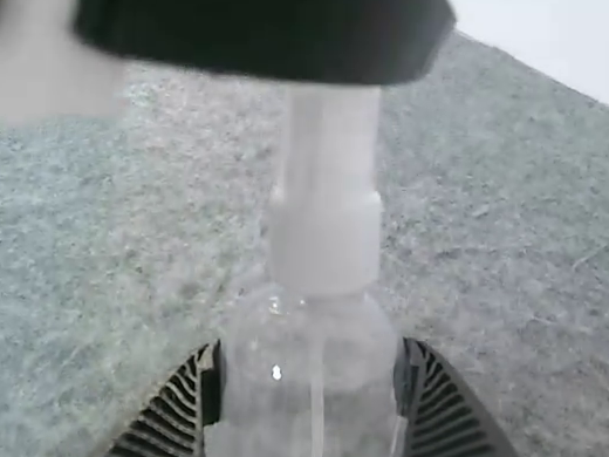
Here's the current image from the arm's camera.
Ranking the spot at pixel (391, 300) and the spot at pixel (606, 147) by depth, the farther comes out as the spot at pixel (606, 147).
From the viewpoint of this photo, the spot at pixel (137, 156) is 34.3 centimeters away.
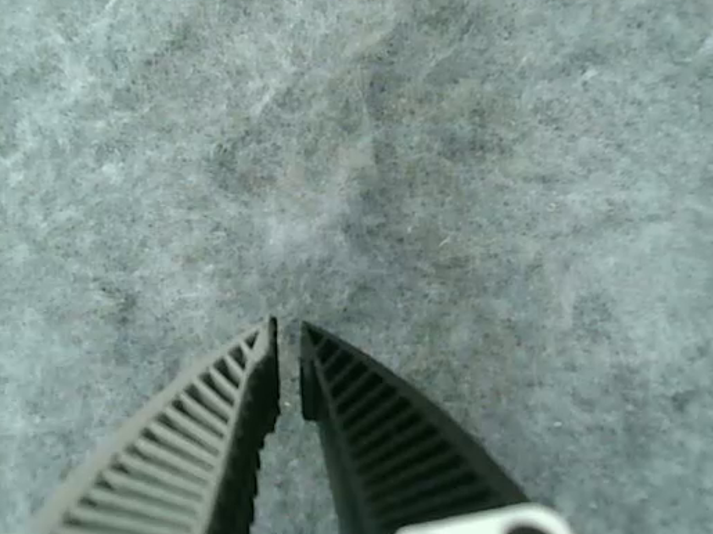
From the viewpoint of this photo, the spot at pixel (164, 237) is 14.5 centimeters away.
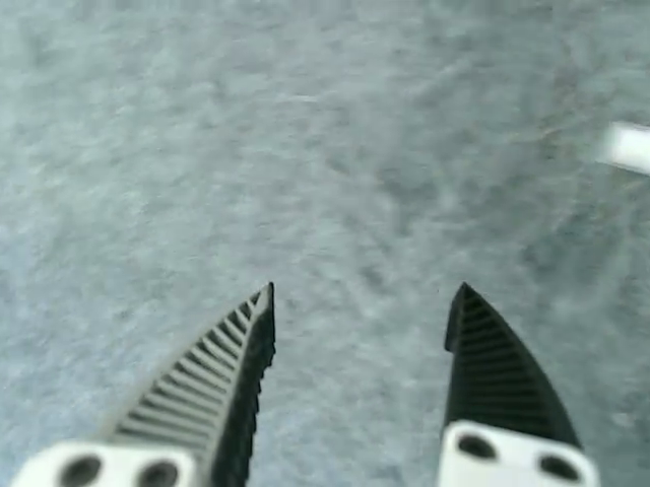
From the viewpoint of this photo, the spot at pixel (45, 461) is 7.0 centimeters away.
